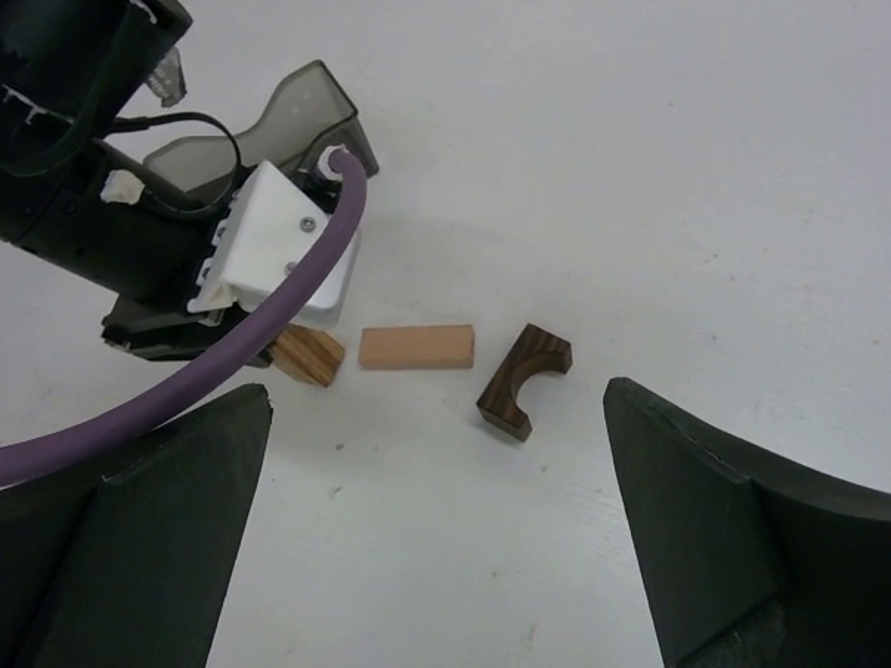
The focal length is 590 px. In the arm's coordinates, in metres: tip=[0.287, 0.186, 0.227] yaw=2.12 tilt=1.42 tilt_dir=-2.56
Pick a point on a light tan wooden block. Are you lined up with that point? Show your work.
Light tan wooden block: at (412, 346)
Where the gripper would land, going straight down: (530, 541)
Offset right in the picture ≈ -0.064 m
Offset up in the picture ≈ 0.119 m
Picture right, in the arm's axes = (cos(yaw), sin(yaw)) = (cos(2.12), sin(2.12)) = (-0.522, 0.853)
Picture up, in the arm's axes = (-sin(yaw), cos(yaw)) = (-0.853, -0.522)
Move = offset right · picture right + offset up · picture up = -0.064 · (-0.522, 0.853) + 0.119 · (-0.853, -0.522) = (-0.068, -0.117) m
New position = tip + move = (0.287, 0.186) + (-0.068, -0.117) = (0.219, 0.069) m
Length of the move = √((-0.068)² + (-0.117)²) = 0.135 m
Lined up (within 0.02 m)? 0.135 ≥ 0.02, so no
